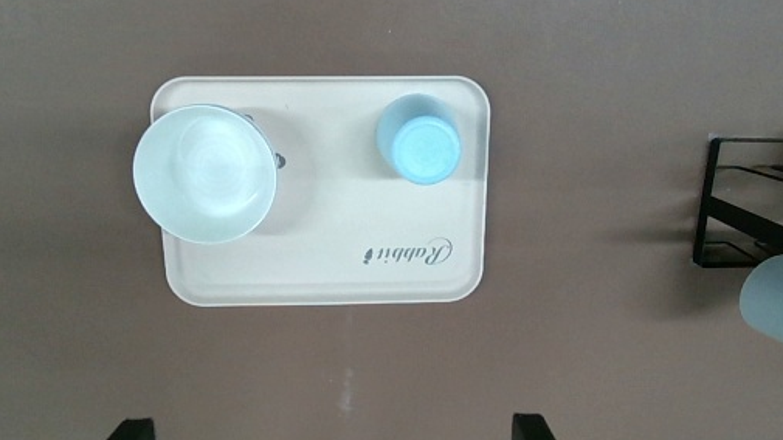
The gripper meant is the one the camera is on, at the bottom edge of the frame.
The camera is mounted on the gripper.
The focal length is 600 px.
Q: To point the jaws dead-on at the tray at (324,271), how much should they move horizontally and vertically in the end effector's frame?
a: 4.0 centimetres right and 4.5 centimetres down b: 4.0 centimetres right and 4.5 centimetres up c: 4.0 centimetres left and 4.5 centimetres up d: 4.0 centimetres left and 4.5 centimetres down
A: d
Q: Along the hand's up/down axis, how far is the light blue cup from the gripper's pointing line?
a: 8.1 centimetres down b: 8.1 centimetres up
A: b
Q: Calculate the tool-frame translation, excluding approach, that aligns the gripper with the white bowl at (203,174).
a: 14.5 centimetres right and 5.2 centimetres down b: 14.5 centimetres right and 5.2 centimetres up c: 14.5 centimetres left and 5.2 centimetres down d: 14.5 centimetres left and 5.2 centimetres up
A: d
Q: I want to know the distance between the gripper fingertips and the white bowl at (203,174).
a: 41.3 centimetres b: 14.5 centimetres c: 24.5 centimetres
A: a
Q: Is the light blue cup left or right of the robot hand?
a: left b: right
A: b
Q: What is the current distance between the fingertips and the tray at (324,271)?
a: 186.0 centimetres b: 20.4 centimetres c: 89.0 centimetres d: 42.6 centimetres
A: d
